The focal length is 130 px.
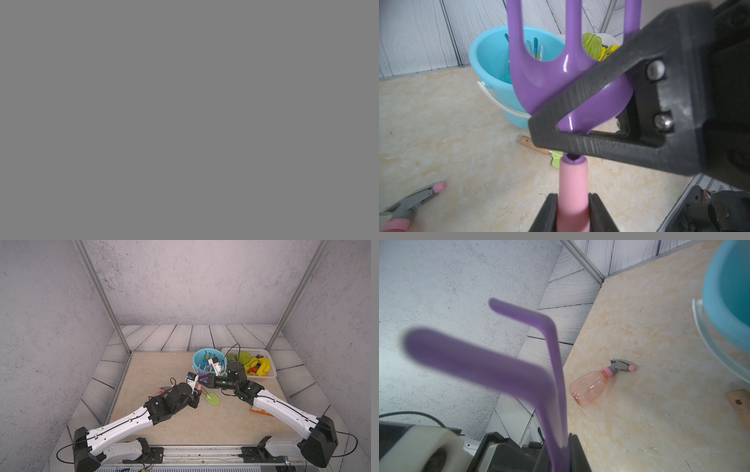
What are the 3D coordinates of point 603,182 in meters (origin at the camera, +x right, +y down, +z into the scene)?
(0.094, 0.152, 0.352)

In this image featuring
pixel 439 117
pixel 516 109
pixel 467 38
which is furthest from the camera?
pixel 467 38

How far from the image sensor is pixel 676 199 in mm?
376

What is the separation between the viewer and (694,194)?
377 millimetres

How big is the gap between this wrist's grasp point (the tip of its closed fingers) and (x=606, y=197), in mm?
289

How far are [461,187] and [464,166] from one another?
41 mm

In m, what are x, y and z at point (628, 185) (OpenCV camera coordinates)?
(0.167, 0.163, 0.365)

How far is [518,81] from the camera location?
0.071m

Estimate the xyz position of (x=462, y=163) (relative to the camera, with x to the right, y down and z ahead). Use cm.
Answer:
(-24.7, 8.8, 30.1)

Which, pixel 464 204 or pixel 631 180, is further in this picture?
pixel 631 180

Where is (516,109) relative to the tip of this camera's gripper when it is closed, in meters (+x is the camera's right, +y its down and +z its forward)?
(-0.104, -0.075, 0.162)

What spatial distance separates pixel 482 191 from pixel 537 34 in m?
0.363

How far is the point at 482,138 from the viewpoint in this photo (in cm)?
33.8

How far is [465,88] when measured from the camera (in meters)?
0.400

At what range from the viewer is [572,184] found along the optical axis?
0.071 metres

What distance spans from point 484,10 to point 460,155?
16.13 inches

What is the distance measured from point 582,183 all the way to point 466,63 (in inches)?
23.08

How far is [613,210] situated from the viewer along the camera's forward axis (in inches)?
12.72

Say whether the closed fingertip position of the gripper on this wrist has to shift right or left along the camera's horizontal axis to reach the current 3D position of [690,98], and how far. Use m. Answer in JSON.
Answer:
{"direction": "right", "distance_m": 0.044}

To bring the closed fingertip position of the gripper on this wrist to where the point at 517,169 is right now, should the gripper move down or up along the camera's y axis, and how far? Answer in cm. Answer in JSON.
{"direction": "down", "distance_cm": 5.7}

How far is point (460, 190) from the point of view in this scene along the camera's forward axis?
27.5 cm

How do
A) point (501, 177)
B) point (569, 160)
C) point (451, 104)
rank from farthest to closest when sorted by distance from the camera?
point (451, 104)
point (501, 177)
point (569, 160)

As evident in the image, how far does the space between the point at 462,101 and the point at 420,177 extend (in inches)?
7.75

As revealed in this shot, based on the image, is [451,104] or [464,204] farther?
[451,104]

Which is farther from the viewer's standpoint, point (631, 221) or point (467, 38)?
point (467, 38)

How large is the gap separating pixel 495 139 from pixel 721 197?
1.810 feet

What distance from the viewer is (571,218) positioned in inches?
2.86
